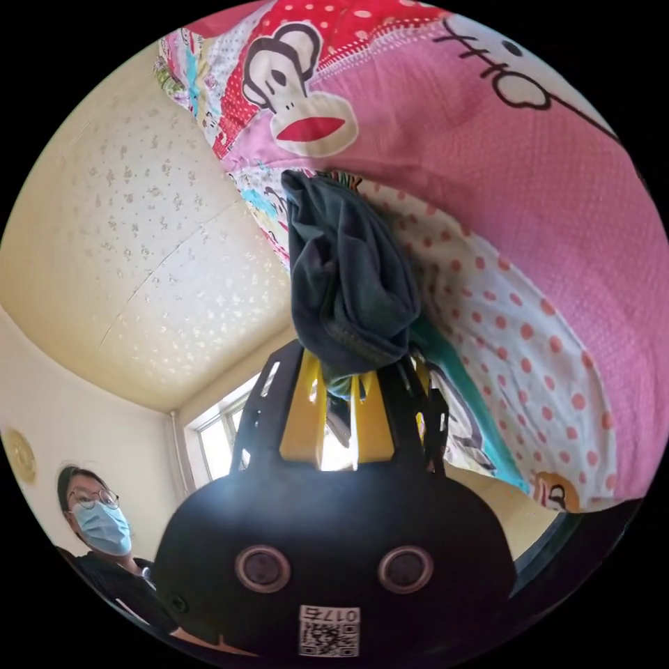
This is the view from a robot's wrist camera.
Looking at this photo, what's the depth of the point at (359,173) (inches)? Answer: 5.6 in
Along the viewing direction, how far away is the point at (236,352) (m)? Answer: 2.116 m
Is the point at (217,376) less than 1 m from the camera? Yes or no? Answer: no
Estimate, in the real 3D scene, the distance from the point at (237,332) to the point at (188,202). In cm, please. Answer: 134.0 cm
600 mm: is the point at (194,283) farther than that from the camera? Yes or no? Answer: yes
